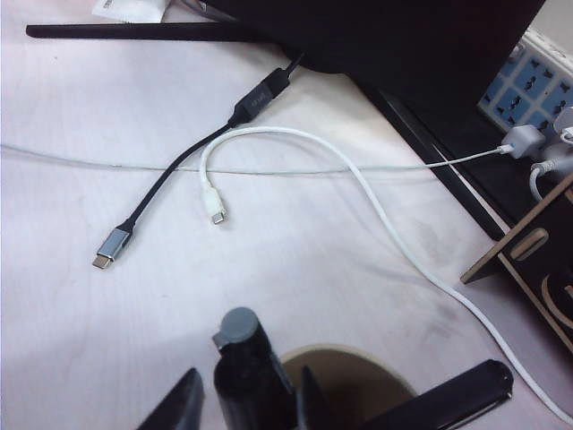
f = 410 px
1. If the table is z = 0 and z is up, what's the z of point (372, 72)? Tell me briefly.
Its height is 5.7 cm.
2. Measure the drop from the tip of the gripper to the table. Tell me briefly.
The tips are 14.0 cm up.
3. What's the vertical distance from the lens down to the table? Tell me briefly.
The camera is at 23.6 cm.
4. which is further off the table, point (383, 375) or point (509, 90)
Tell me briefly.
Point (383, 375) is higher.
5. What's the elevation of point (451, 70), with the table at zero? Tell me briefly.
Its height is 9.1 cm.
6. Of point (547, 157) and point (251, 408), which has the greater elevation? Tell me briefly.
Point (251, 408) is higher.
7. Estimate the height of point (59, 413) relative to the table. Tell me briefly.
Its height is 0.0 cm.
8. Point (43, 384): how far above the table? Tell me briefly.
Its height is 0.0 cm.
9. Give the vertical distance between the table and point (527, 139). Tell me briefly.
It's 3.0 cm up.
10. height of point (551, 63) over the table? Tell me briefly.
Its height is 8.9 cm.
